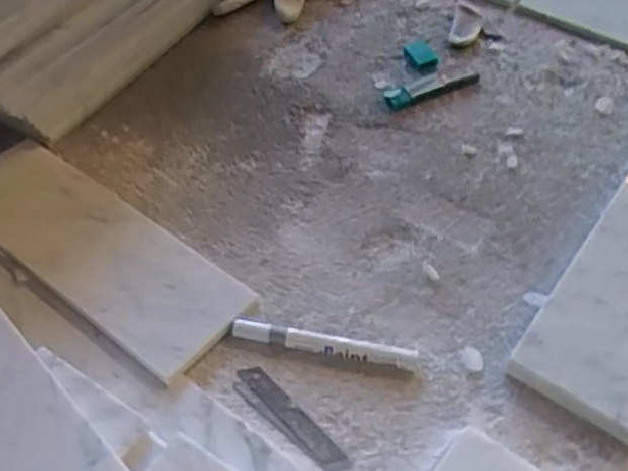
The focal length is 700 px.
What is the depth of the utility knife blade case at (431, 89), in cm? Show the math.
Opposite edges: (386, 104), (475, 72)
Real span ≈ 9.5 cm
Span in pixels = √((475 - 386)² + (104 - 72)²) = 95 px
Distance from the camera = focal length × real span / span in pixels = 700 × 9.5 / 95 = 70.0 cm
